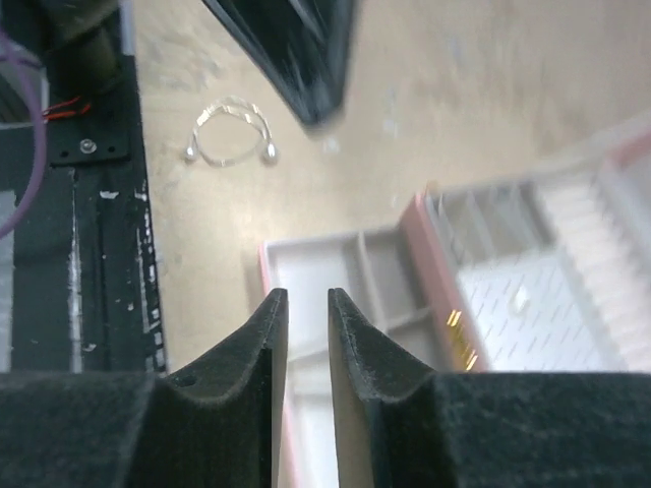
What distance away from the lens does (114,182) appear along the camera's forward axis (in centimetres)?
39.4

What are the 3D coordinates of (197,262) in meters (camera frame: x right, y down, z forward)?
(-0.111, 0.016, 0.379)

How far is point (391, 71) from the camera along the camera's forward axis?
496 millimetres

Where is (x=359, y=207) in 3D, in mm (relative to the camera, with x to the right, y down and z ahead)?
(32, -34, 422)

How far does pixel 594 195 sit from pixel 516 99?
17.7 cm

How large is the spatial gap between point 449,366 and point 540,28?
0.45m

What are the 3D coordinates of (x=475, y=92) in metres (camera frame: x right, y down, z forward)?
(0.168, -0.170, 0.501)

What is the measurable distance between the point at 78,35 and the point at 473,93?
1.292 feet

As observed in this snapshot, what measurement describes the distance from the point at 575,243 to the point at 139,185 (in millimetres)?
374

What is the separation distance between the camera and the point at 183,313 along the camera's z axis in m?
0.36

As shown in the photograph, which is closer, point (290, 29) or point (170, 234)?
point (290, 29)

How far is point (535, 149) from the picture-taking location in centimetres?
47.8

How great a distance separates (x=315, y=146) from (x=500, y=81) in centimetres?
23.9

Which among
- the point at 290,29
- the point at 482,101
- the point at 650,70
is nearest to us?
the point at 290,29

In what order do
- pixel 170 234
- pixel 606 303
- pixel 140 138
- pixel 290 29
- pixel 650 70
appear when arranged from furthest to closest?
pixel 650 70, pixel 140 138, pixel 170 234, pixel 606 303, pixel 290 29

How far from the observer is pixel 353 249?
1.283 ft

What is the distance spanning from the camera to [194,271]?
0.38m

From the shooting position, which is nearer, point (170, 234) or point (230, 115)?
point (170, 234)

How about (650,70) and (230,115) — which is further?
(650,70)

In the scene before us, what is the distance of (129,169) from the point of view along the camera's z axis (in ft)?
1.32

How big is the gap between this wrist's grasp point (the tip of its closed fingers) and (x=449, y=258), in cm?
19.9

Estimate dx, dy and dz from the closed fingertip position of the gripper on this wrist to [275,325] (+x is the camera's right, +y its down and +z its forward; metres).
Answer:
(-0.006, 0.002, -0.041)

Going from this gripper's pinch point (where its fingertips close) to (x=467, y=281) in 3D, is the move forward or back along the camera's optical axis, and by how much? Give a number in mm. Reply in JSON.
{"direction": "forward", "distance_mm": 173}

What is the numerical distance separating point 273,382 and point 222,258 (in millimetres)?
294

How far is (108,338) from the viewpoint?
34.1 centimetres

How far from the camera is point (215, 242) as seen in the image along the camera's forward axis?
389 millimetres

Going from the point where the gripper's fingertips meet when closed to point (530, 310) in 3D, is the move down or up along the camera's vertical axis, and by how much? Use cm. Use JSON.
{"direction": "down", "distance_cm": 3.0}
